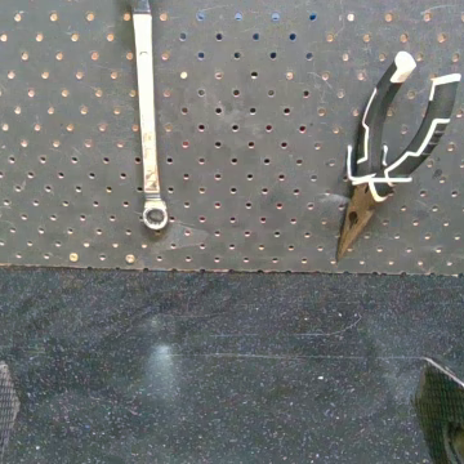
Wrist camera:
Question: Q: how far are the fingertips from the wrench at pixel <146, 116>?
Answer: around 0.254 m

